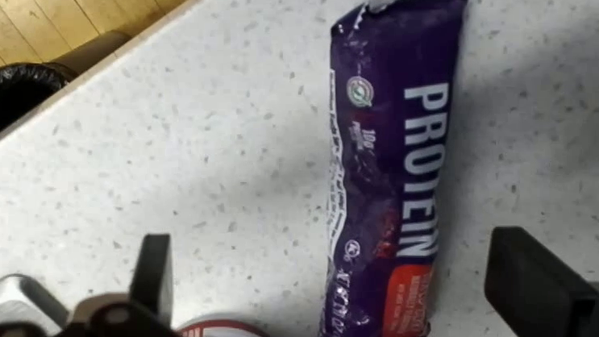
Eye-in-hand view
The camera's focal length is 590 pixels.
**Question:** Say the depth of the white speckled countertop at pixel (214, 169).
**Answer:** roughly 208 millimetres

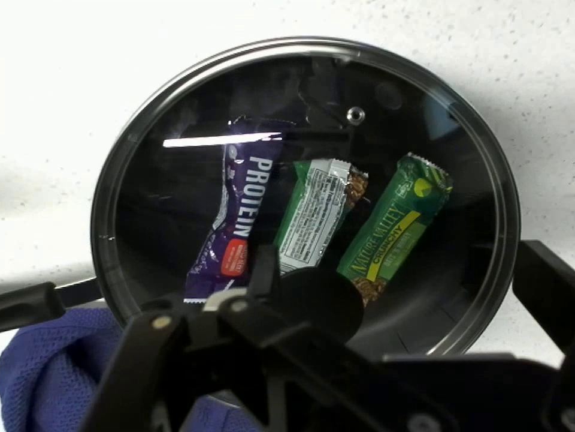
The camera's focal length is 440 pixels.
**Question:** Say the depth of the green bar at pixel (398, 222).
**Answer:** roughly 315 millimetres

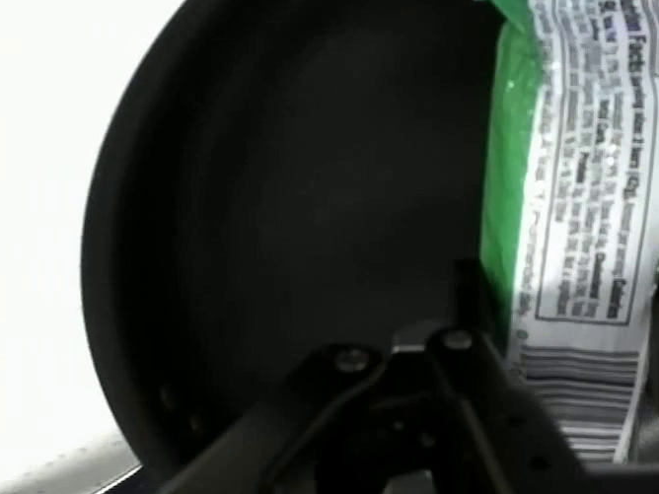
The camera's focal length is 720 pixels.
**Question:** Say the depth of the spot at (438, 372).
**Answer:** roughly 117 millimetres

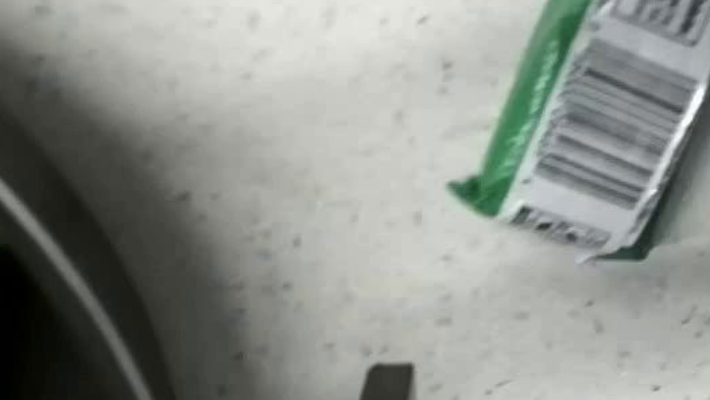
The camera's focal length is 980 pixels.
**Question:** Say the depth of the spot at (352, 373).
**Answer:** roughly 258 millimetres

